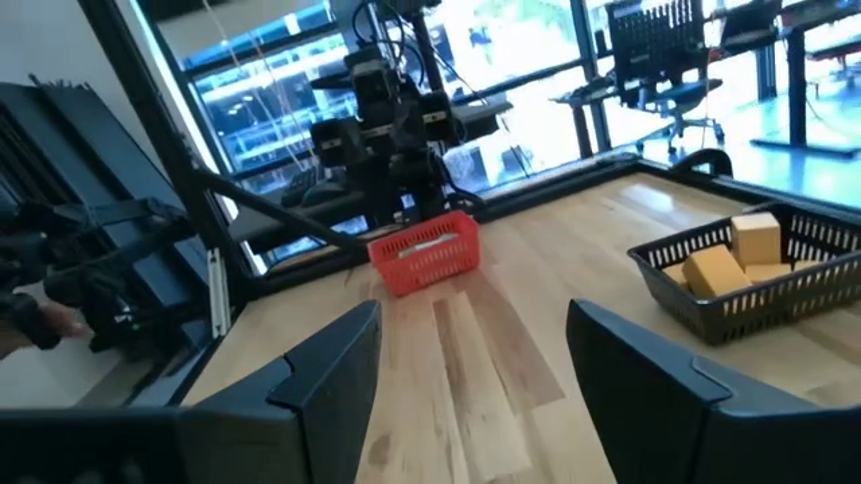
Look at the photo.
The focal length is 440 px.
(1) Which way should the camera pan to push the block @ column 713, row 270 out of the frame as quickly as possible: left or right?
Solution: left
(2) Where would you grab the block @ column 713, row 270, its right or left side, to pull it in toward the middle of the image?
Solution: left
